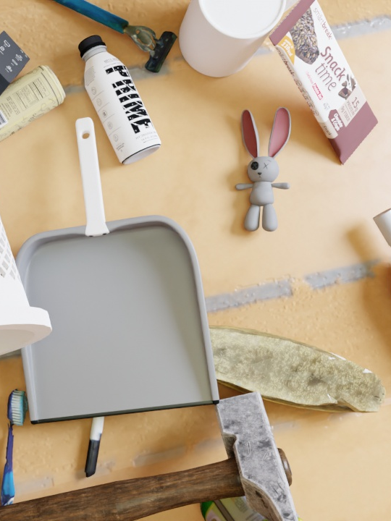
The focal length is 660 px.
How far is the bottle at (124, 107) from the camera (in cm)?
59.9
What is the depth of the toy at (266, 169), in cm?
60.8
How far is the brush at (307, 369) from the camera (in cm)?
58.9
